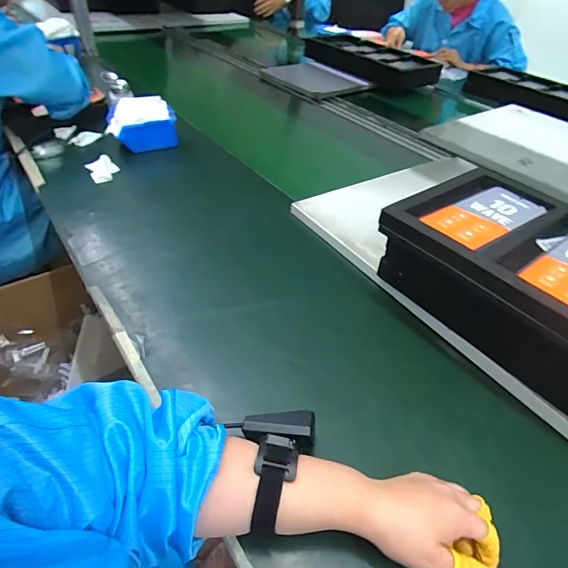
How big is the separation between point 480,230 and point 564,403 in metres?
0.207

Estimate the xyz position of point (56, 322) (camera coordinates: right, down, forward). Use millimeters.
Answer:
(-558, 95, 967)

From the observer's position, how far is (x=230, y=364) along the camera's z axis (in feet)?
1.590

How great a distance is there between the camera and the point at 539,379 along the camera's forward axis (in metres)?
0.437

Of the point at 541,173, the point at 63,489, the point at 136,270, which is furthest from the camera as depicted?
the point at 541,173

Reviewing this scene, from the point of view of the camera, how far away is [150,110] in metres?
0.871

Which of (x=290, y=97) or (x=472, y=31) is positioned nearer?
(x=290, y=97)

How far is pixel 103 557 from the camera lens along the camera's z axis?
0.271 meters

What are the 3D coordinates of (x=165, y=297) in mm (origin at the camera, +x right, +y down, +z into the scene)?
(-168, 19, 560)

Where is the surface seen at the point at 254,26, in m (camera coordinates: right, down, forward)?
(-0.141, -1.251, 1.919)

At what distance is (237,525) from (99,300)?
0.359 m

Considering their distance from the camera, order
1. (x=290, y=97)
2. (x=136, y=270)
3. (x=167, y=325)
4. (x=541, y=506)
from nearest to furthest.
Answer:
(x=541, y=506)
(x=167, y=325)
(x=136, y=270)
(x=290, y=97)

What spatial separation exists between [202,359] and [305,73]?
1202mm

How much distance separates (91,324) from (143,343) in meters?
0.519

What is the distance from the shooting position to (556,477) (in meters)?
0.392

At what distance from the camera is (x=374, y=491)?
1.081ft

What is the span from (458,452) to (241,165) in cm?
67.6

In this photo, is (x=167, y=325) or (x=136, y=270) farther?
(x=136, y=270)

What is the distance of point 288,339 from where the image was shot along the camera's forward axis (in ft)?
1.684

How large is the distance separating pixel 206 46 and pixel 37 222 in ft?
3.323

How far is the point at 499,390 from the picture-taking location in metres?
0.463

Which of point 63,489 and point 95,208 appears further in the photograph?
point 95,208

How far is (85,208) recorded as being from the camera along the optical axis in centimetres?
71.6
